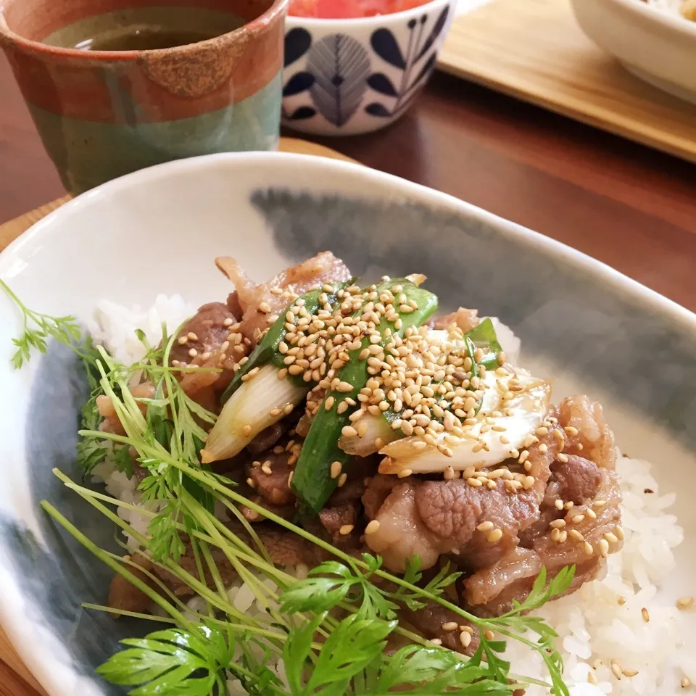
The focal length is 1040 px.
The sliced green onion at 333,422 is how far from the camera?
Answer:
Approximately 23.6 cm.
